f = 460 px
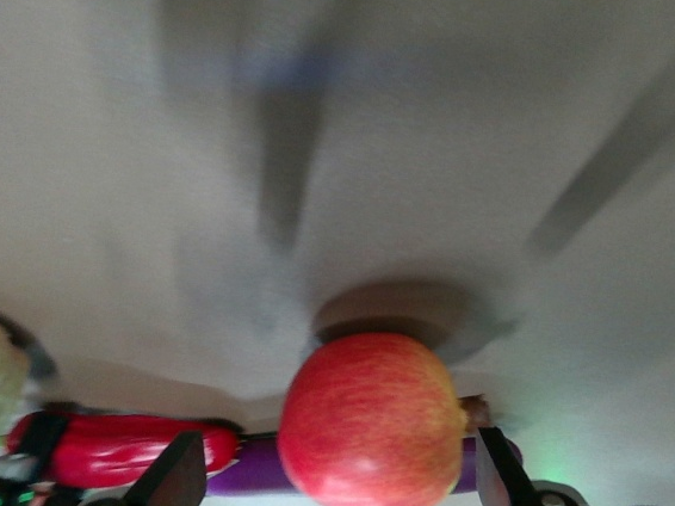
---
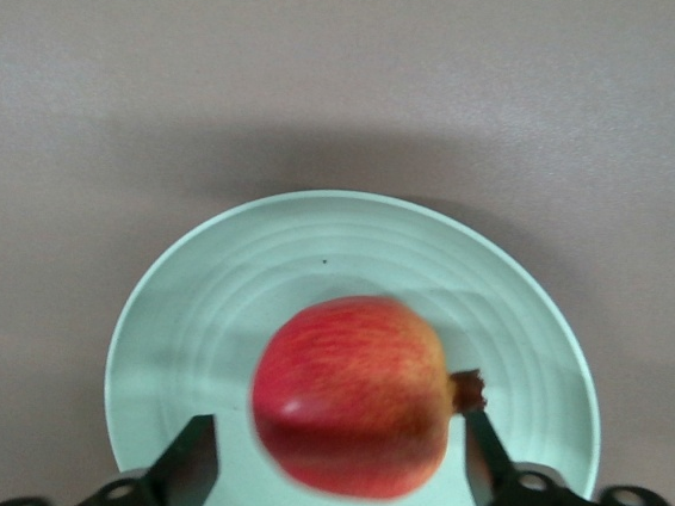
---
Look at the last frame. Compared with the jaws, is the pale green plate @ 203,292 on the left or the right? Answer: left
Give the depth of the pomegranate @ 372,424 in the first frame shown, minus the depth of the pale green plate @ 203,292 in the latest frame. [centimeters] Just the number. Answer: -5.1
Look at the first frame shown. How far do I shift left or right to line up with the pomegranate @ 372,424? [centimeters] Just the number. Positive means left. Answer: -1.1
